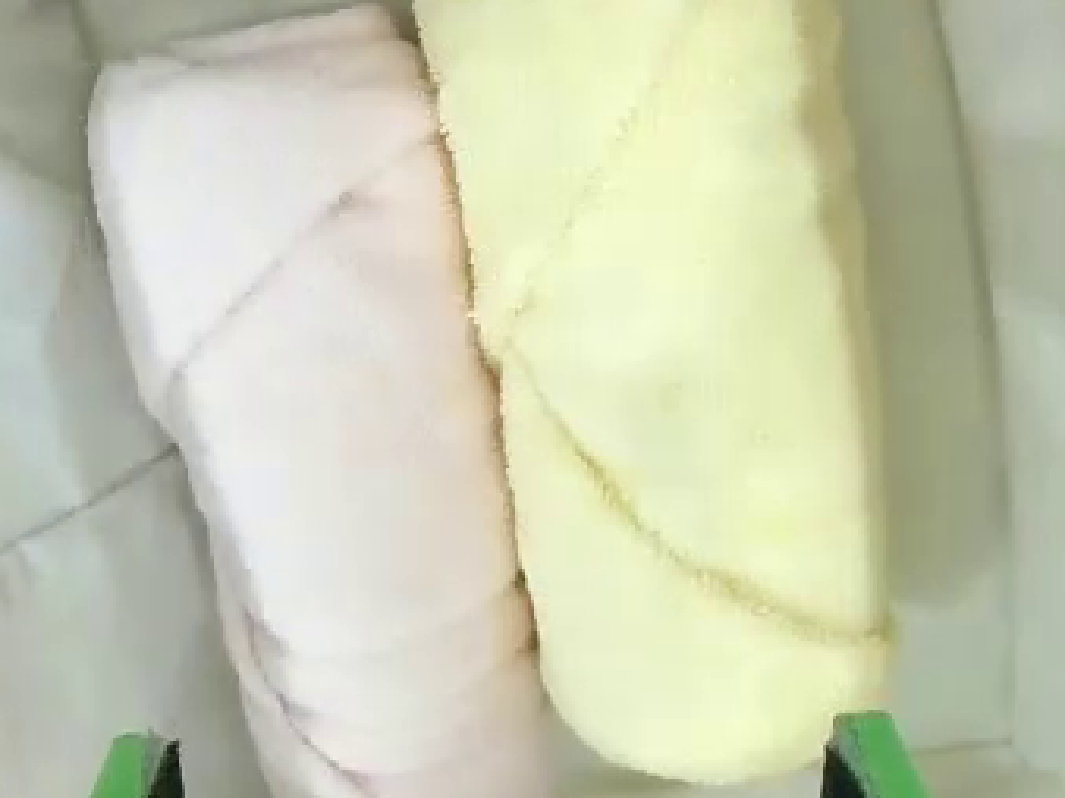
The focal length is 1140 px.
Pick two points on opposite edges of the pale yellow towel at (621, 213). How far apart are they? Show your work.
Actual size ≈ 6.9 cm
Opposite edges: (469, 246), (852, 163)
Size in the image = √((852 − 469)² + (246 − 163)²) = 392 px
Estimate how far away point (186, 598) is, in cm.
27.1
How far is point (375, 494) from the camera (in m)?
0.220
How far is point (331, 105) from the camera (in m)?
0.197
